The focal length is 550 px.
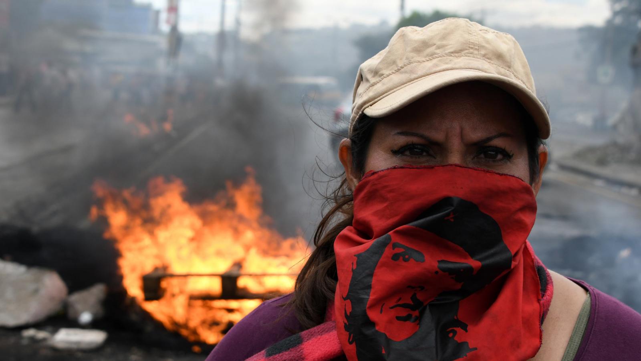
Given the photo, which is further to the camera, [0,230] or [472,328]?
[0,230]

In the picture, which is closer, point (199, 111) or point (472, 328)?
point (472, 328)

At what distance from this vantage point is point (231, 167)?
452 inches

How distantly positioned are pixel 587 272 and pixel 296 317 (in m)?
5.09

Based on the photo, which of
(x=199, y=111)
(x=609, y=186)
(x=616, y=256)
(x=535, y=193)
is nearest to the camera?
(x=535, y=193)

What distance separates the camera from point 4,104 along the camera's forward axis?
18625 millimetres

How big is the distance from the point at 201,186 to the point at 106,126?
786 cm

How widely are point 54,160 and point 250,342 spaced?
12.8m

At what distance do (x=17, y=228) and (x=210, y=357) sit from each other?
6731 mm

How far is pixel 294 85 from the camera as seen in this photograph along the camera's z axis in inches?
981

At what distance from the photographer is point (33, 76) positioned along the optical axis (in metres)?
18.8

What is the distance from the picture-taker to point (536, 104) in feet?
4.07

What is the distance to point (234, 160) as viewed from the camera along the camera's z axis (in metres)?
12.3

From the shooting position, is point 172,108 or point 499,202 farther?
point 172,108

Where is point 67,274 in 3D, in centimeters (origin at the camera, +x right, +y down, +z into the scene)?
(-262, 97, 574)

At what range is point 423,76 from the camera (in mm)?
1260

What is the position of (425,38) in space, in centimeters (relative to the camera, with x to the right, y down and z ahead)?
(25, -33, 129)

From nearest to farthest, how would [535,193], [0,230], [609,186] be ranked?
[535,193] → [0,230] → [609,186]

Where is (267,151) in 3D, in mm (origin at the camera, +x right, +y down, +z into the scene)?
(-1279, -705, 13461)

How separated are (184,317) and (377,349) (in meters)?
3.83

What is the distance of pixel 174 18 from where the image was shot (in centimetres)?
2278

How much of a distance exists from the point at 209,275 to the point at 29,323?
1.79 m

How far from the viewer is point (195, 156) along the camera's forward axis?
13461 mm
